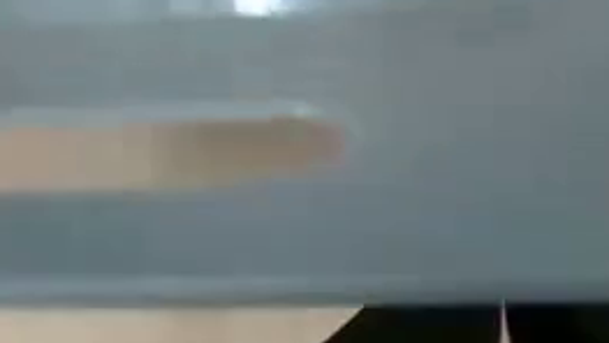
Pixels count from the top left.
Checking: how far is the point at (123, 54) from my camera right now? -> 126 mm
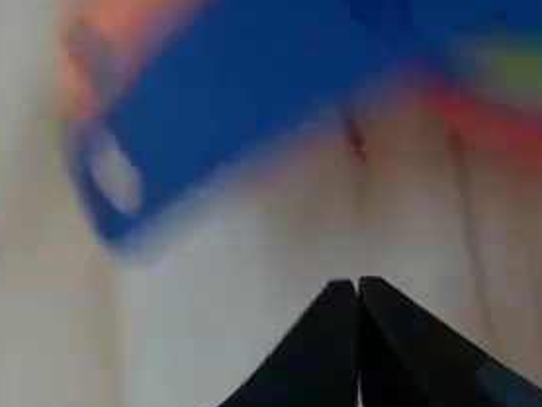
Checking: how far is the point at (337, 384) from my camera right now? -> 67 mm
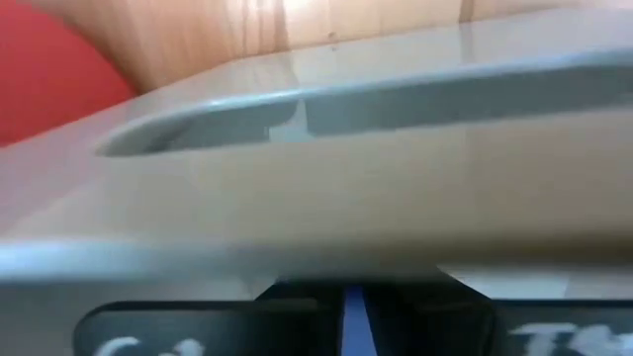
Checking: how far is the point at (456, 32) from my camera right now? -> 85 mm
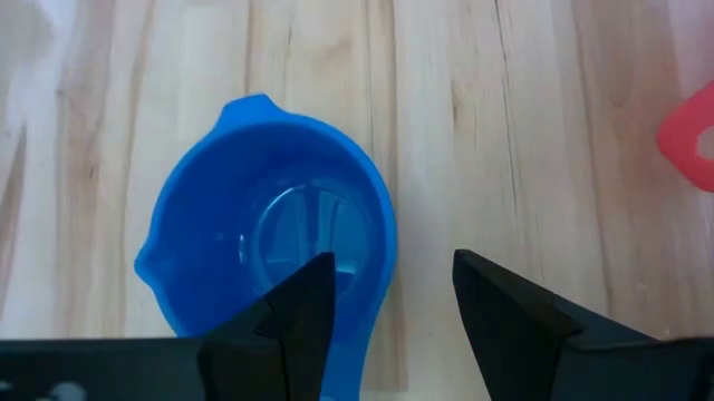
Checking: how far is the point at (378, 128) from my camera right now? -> 158 mm
